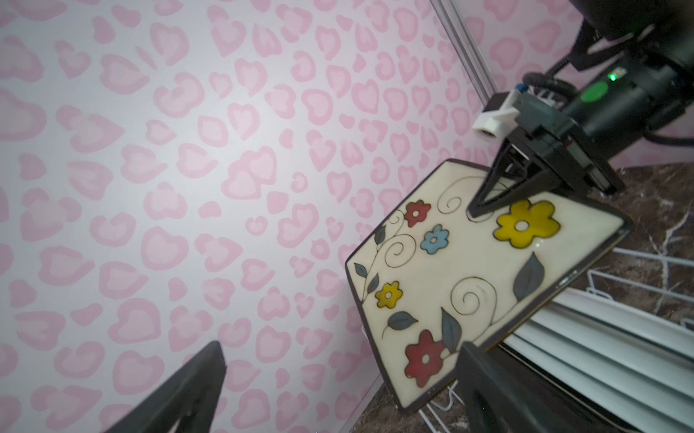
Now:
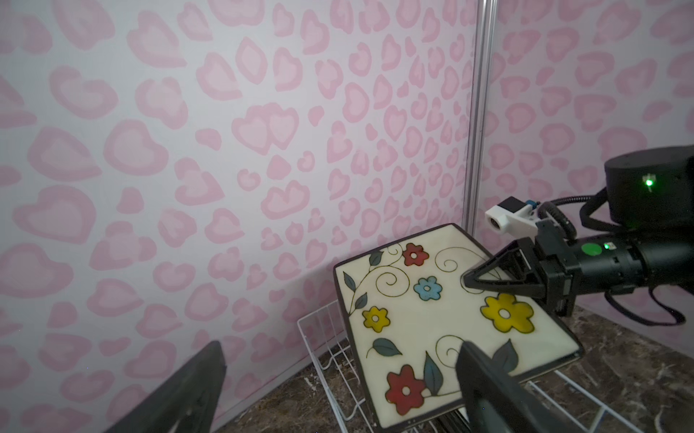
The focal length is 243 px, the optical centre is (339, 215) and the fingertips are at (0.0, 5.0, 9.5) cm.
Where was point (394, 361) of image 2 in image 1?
[411, 332]
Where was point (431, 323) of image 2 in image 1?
[443, 274]
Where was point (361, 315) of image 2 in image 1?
[374, 298]
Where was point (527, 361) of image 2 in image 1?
[556, 268]
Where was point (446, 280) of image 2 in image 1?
[452, 222]
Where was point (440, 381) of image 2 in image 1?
[459, 334]
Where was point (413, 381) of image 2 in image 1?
[432, 345]
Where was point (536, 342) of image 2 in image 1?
[566, 240]
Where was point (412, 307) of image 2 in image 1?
[422, 267]
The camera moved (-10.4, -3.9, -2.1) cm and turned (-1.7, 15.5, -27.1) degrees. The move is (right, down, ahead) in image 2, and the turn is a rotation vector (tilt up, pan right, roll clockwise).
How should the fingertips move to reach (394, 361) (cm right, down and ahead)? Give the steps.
Match in image 1: (411, 332)
Lens distortion: small
Corrected for the turn = (411, 332) rotated by (1.7, -15.5, 27.1) degrees = (288, 326)
Disparity in x = 288 - 394 = -106 px
Pixels from centre = 288 - 339 = -51 px
Depth = (focal length × move right - pixels from centre × move ahead) / disparity = (243 × (-10.4) - (-51) × (-2.1)) / (-106) = (-2527.2 - 107.1) / (-106) = -2634.3 / (-106) = 24.9 cm
Right of the camera ≈ 5.6 cm
Down from the camera ≈ 14.0 cm
From the fingertips = (right, down, depth) - fingertips = (5.6, 14.0, 24.9) - (0.0, 5.0, 9.5) = (5.6, 9.0, 15.4) cm
Between the fingers? no
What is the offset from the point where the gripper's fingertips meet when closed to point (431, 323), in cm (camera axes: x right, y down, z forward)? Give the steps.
Match in image 1: (443, 274)
Lens distortion: small
Corrected for the turn = (443, 274) rotated by (1.7, -15.5, 27.1) degrees = (340, 287)
Disparity in x = 340 - 431 = -91 px
Pixels from centre = 340 - 339 = 1 px
Depth = (focal length × move right - pixels from centre × move ahead) / disparity = (243 × (-10.4) - 1 × (-2.1)) / (-91) = (-2527.2 - (-2.1)) / (-91) = -2525.1 / (-91) = 27.7 cm
Right of the camera ≈ 10.6 cm
Down from the camera ≈ 11.5 cm
From the fingertips = (right, down, depth) - fingertips = (10.6, 11.5, 27.7) - (0.0, 5.0, 9.5) = (10.6, 6.5, 18.2) cm
Between the fingers? no
